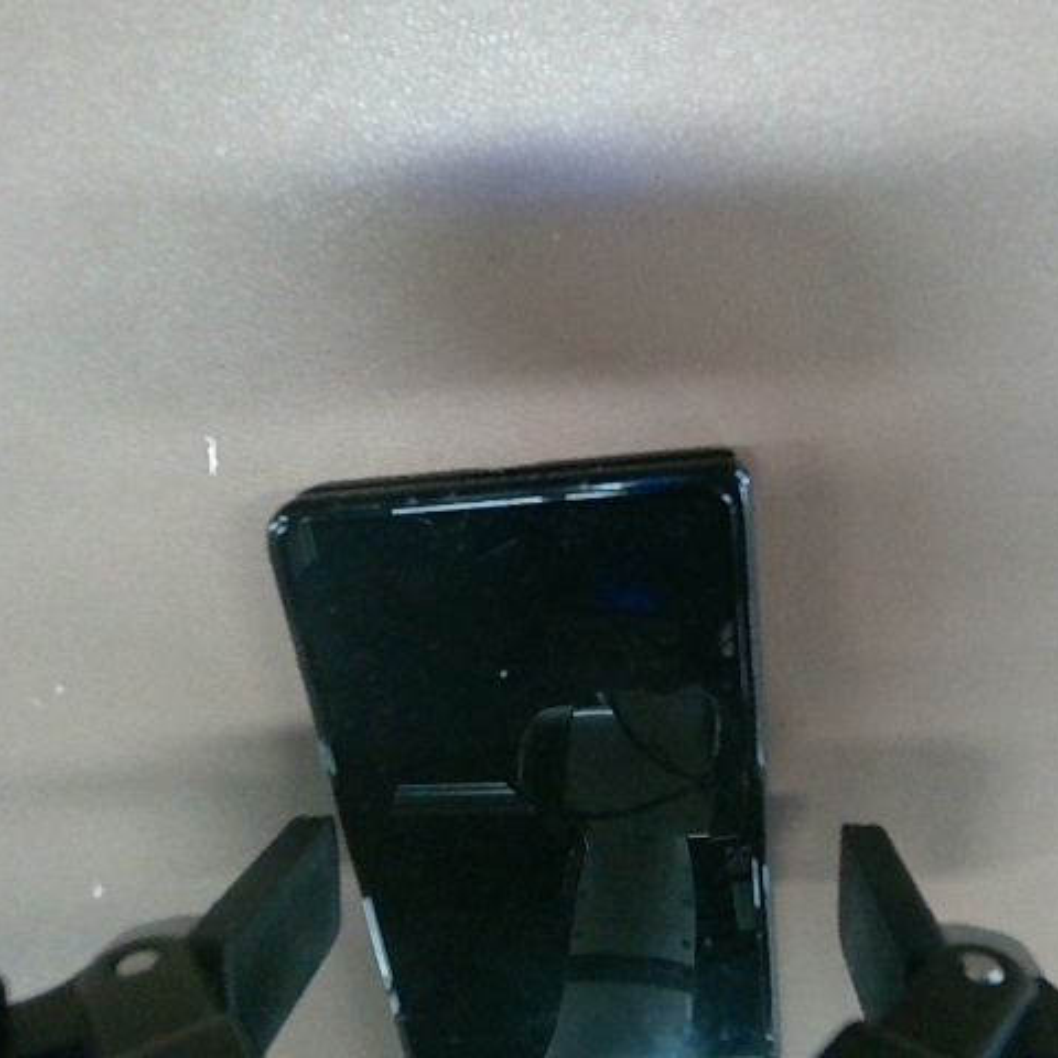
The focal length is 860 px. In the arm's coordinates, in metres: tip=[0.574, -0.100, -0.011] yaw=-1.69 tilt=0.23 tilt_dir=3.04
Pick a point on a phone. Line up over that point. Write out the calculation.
Phone: at (527, 748)
Going straight down, the gripper lands at: (597, 842)
Error right in the picture: about -0.008 m
Error up in the picture: about 0.034 m
Picture right, in the arm's axes = (cos(yaw), sin(yaw)) = (cos(-1.69), sin(-1.69)) = (-0.119, -0.993)
Picture up, in the arm's axes = (-sin(yaw), cos(yaw)) = (0.993, -0.119)
Move = error right * picture right + error up * picture up = -0.008 * (-0.119, -0.993) + 0.034 * (0.993, -0.119) = (0.035, 0.004) m
Goal = tip + move = (0.574, -0.100) + (0.035, 0.004) = (0.609, -0.096) m
Distance to move = sqrt(0.035^2 + 0.004^2) = 0.035 m
Lined up to begin with (within 0.02 m)? 0.035 >= 0.02, so no
